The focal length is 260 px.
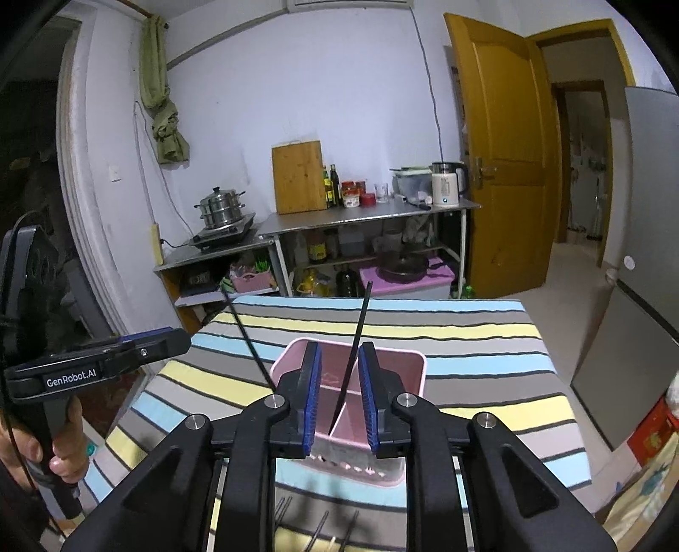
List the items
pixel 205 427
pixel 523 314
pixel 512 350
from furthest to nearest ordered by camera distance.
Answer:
pixel 523 314 > pixel 512 350 > pixel 205 427

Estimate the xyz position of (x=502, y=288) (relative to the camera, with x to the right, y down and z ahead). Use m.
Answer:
(1.175, 0.021, 1.608)

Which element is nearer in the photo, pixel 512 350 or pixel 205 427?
pixel 205 427

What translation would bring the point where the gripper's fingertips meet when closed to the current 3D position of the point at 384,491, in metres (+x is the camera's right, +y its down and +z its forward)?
(0.052, 0.197, 0.096)

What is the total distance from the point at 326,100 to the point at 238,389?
1621mm

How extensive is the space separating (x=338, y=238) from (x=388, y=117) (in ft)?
2.831

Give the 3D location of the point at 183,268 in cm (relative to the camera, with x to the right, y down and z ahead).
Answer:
(-94.7, -10.0, 140.6)

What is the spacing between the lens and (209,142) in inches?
54.03

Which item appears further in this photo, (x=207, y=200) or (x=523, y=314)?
(x=207, y=200)

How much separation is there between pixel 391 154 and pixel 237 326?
4.716ft

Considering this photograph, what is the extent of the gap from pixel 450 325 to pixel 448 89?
1.709 metres

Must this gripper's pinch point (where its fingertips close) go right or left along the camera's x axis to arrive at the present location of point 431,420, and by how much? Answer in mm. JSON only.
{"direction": "right", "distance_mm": 27}

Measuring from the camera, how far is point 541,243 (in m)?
1.479

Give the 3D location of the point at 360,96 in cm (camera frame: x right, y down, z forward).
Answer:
(14.4, -117.9, 132.3)

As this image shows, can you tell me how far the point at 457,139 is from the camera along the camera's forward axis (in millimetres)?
1461

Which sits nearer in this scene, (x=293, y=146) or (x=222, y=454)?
(x=222, y=454)

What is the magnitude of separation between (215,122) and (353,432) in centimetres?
180.4

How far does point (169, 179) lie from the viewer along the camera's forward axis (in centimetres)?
137.9

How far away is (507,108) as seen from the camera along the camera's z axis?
1046 mm

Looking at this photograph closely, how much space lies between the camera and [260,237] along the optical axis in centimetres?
125.7

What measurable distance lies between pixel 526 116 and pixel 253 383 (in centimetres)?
192.4

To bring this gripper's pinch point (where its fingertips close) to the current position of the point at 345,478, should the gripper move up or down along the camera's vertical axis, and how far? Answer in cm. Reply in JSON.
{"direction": "down", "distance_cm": 19.2}

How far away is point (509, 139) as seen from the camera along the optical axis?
3.749 ft

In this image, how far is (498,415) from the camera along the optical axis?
27.2 cm

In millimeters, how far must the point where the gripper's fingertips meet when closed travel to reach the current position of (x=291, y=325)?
436

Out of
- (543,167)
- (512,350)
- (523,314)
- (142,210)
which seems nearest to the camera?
(512,350)

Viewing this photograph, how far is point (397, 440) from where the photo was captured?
65mm
